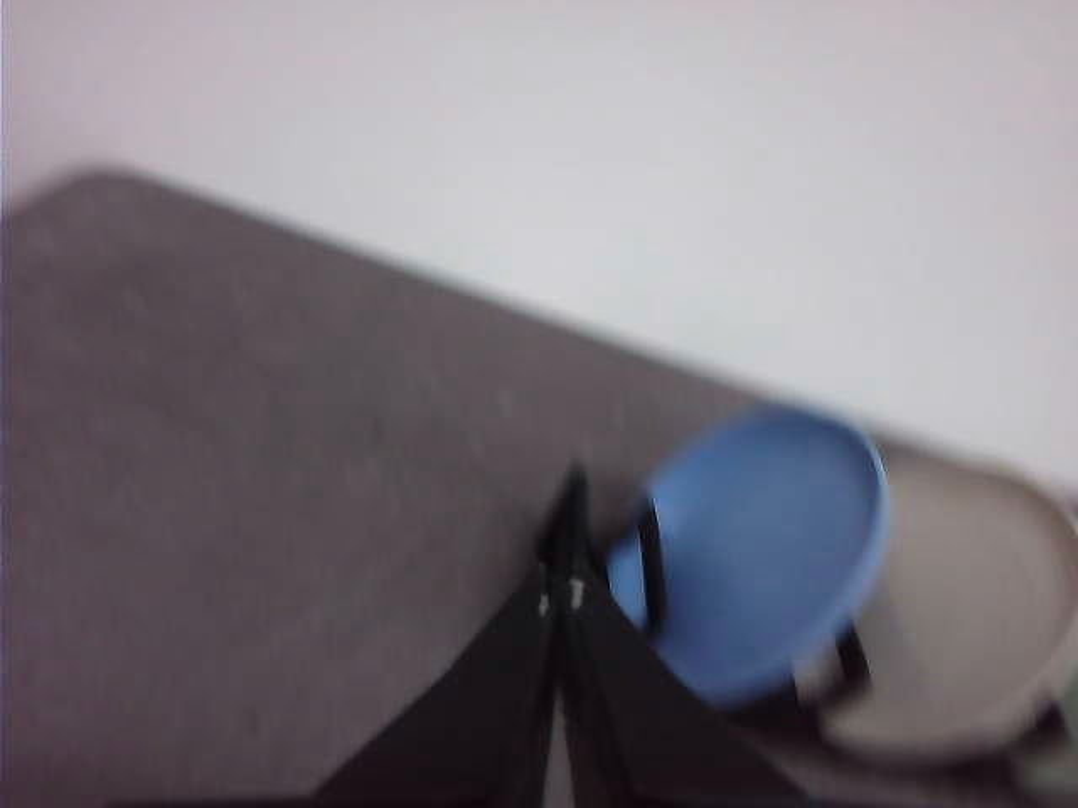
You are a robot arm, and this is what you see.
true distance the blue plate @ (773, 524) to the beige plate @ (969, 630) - 12.6 cm
